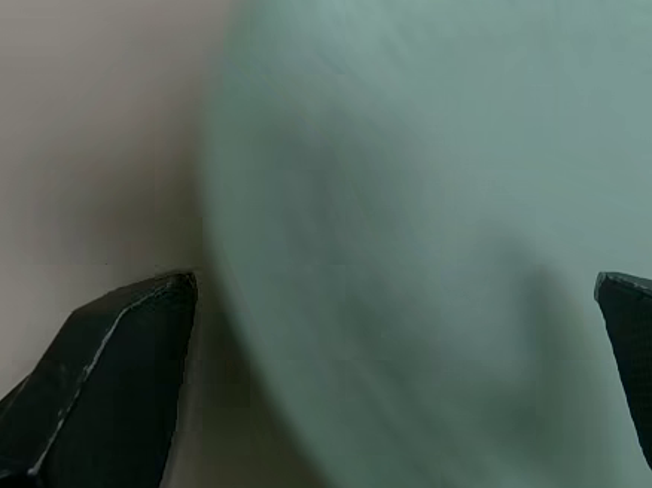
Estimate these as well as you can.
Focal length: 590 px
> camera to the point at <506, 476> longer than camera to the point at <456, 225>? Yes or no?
No.
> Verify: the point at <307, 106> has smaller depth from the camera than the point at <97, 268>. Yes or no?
No.
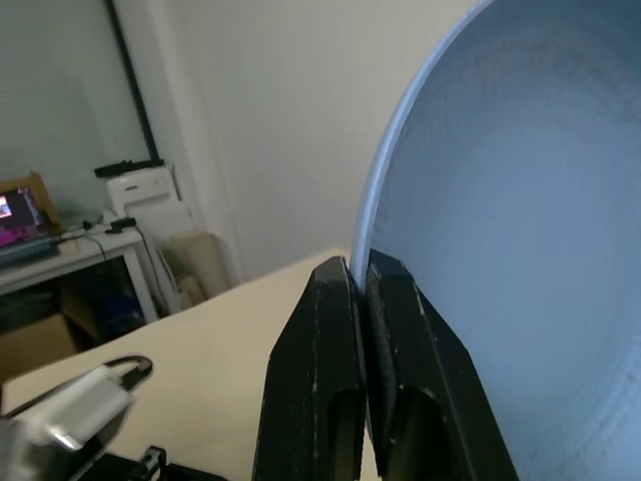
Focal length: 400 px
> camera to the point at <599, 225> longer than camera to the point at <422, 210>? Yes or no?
Yes.
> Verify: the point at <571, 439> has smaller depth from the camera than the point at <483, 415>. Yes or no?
No.
